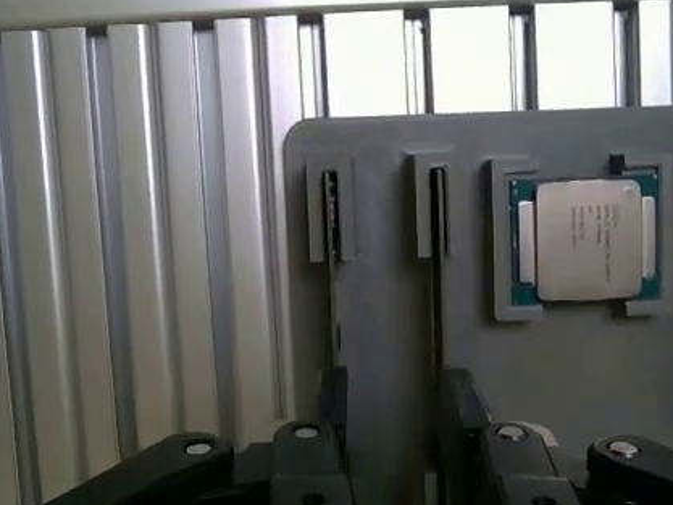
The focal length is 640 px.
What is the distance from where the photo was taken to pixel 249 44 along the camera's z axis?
0.236m

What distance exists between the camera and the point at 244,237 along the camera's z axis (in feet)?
0.794

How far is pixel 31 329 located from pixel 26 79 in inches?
3.73

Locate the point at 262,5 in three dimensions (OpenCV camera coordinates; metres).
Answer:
(-0.028, -0.093, 0.234)

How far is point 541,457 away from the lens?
10.6 cm

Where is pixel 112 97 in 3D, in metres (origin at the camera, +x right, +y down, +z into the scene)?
(-0.085, -0.059, 0.239)

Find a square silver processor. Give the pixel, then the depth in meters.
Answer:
(588,239), 0.222 meters

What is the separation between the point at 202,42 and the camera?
237 mm

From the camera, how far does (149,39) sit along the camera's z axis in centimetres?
23.6

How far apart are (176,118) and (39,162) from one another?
0.178 feet

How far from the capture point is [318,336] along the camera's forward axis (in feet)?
0.796

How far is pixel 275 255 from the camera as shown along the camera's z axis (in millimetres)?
243

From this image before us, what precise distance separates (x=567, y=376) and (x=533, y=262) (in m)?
0.050

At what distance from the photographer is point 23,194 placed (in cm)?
24.0

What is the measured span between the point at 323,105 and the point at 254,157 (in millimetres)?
33
